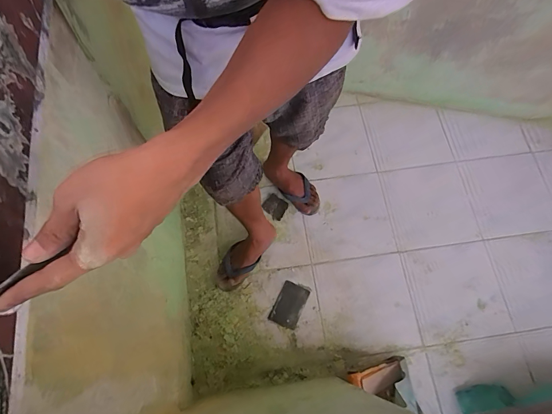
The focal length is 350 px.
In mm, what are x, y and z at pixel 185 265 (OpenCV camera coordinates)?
(-297, 191, 1148)

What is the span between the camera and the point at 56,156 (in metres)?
0.513

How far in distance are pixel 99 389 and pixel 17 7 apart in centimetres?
49.2

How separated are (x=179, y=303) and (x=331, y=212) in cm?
57.8

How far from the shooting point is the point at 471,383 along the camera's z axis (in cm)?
101.9

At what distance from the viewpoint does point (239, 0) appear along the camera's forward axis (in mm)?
390

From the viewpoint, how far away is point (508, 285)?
1144 millimetres

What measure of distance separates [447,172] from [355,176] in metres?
0.331

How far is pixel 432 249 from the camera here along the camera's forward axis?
1175 millimetres

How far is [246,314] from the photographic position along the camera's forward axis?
3.610 feet

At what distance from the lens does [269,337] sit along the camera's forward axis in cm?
107.9

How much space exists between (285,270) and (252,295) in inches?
5.20

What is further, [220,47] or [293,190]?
[293,190]

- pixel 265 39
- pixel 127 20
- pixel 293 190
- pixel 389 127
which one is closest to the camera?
pixel 265 39

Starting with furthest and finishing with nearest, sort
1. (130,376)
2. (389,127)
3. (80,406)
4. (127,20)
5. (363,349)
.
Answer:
(389,127) > (363,349) > (127,20) > (130,376) > (80,406)

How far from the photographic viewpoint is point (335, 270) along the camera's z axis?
1.155 metres

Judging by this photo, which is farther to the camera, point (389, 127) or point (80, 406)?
point (389, 127)

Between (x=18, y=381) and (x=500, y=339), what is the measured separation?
3.944 ft

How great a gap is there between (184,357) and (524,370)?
97.7cm

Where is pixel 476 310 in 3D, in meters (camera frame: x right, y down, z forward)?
(0.625, 0.324, 1.087)

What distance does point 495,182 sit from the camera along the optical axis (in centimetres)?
124.3

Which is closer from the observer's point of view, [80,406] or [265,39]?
[265,39]

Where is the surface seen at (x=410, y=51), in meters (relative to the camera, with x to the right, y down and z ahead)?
(0.432, -0.500, 1.123)
